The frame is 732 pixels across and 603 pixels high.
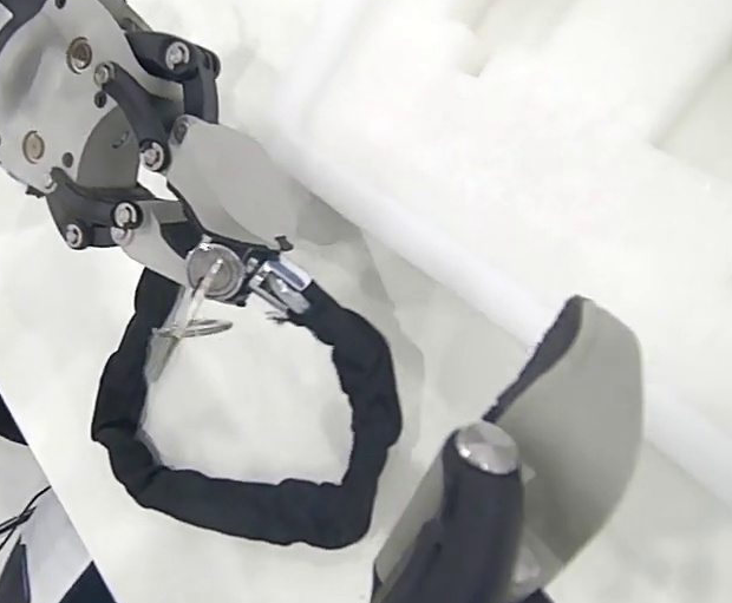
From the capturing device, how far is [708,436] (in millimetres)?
194

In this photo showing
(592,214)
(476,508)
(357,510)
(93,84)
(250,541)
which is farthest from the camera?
(250,541)

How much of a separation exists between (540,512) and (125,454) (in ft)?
0.908

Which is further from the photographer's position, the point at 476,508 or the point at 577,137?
the point at 577,137

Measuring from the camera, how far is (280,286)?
0.619ft

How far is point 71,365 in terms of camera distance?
1.177 ft

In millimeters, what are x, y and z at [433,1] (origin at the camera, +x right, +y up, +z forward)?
(27, 121, 241)

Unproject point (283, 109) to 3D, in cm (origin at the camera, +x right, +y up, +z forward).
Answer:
(-3.8, 8.7, 25.5)

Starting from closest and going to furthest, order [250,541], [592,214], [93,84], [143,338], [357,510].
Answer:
1. [93,84]
2. [592,214]
3. [357,510]
4. [250,541]
5. [143,338]

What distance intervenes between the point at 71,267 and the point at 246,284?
0.831ft

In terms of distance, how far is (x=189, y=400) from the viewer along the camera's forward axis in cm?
31.6

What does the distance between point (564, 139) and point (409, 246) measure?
6.5cm

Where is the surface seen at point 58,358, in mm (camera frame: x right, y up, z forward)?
(-219, -44, 364)

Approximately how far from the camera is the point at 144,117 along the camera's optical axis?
16.9 centimetres

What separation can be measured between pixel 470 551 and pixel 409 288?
0.656 feet

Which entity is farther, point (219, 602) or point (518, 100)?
point (219, 602)

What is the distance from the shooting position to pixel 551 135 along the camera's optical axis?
0.221 meters

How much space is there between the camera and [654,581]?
23.0 centimetres

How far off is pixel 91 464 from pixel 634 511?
300 mm

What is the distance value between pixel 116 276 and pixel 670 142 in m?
0.299

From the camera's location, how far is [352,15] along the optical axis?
0.822 feet

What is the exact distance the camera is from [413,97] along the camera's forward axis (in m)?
0.240

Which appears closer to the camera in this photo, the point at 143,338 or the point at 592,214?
the point at 592,214
